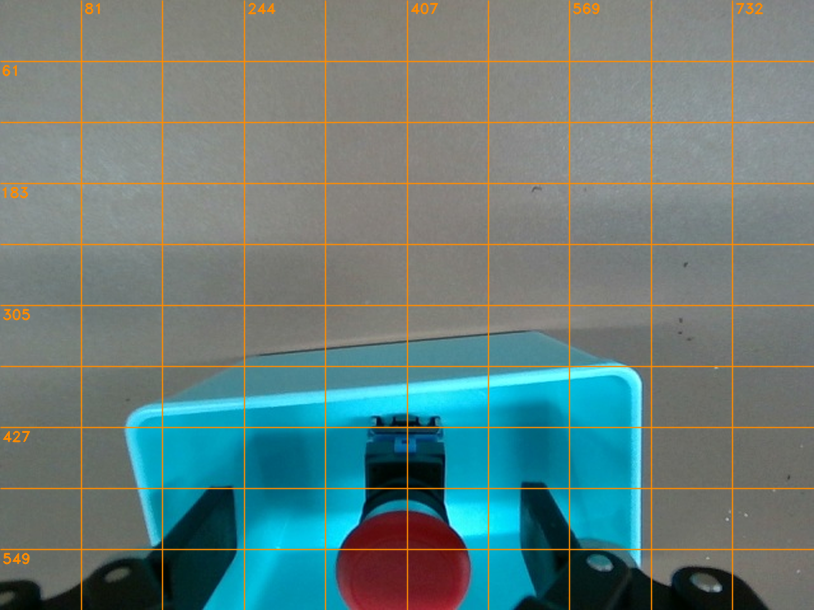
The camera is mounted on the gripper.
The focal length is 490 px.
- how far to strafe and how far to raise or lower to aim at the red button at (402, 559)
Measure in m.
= right: 0.008 / down: 0.003
